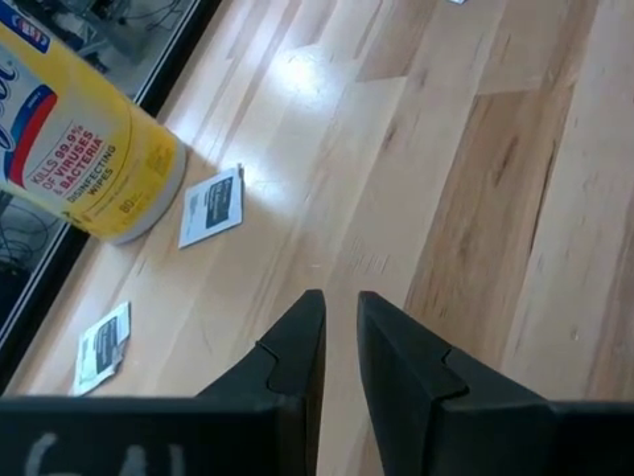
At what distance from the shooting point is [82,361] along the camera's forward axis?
302 mm

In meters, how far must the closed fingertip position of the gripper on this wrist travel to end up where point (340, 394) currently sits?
0.088

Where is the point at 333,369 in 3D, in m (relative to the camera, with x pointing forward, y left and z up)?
(0.190, -0.007, -0.059)

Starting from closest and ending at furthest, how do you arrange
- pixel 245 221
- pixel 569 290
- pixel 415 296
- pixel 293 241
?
pixel 569 290, pixel 415 296, pixel 293 241, pixel 245 221

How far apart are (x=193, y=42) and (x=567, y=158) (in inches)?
15.35

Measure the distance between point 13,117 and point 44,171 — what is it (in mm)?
37

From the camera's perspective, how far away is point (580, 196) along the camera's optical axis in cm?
16.6

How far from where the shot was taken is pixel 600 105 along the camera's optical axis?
17.7cm

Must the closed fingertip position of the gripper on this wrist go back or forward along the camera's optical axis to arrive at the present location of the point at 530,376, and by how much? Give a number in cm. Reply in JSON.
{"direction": "forward", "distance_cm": 3.9}

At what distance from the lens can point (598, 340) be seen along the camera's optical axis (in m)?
0.142

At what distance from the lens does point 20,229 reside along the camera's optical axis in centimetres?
281.5

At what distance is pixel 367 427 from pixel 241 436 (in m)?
0.152

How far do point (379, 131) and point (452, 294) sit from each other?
107 millimetres

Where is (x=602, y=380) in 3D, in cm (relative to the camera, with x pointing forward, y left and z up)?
(13.7, -9.1, -4.5)

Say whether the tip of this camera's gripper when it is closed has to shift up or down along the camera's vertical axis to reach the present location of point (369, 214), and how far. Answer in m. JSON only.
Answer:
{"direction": "up", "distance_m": 0.032}

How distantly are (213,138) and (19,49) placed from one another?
13.7 cm

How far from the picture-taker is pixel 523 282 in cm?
16.3

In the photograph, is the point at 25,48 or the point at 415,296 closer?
the point at 415,296

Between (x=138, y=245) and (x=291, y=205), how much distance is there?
0.149m

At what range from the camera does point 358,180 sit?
0.233 metres

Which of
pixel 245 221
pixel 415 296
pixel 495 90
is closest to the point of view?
pixel 415 296

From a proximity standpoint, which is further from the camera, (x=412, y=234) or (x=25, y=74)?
(x=25, y=74)

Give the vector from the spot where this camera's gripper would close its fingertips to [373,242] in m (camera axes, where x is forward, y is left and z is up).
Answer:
(0.101, -0.020, 0.018)

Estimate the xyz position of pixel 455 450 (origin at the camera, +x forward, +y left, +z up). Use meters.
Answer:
(0.054, -0.018, -0.027)

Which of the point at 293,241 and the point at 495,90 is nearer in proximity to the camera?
the point at 495,90

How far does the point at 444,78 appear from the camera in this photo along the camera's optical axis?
0.232m

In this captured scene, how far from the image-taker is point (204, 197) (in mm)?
306
